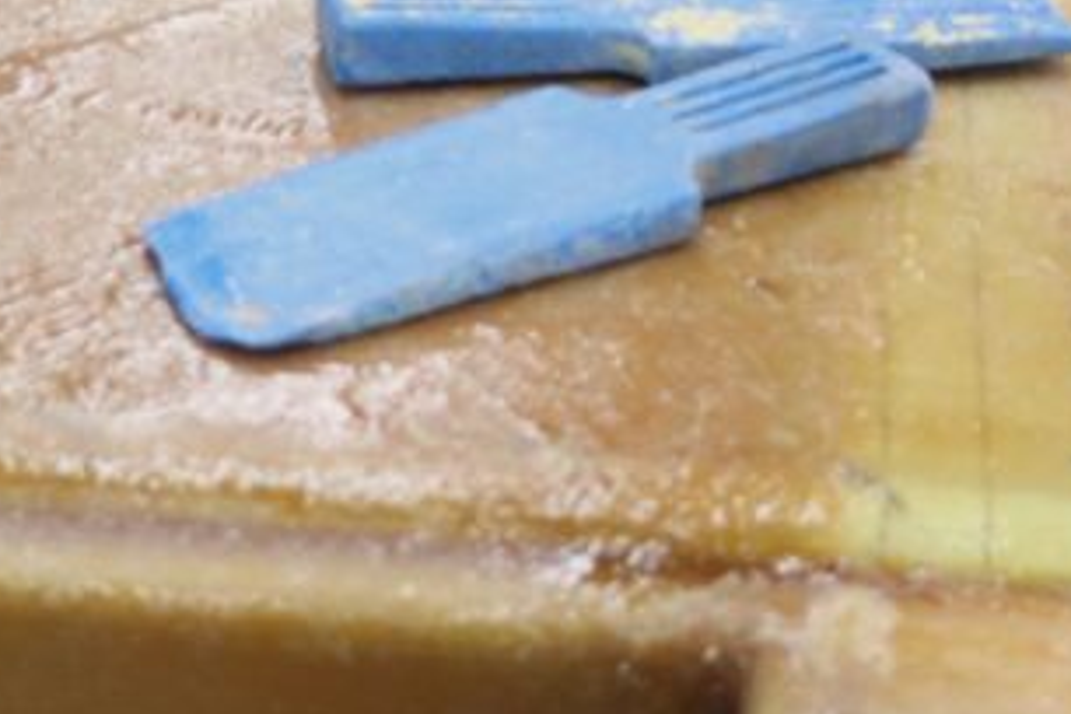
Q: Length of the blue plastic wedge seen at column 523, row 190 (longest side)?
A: about 0.24 meters
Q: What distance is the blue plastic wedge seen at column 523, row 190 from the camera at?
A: about 1.44 meters
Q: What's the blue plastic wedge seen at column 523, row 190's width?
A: about 0.05 meters
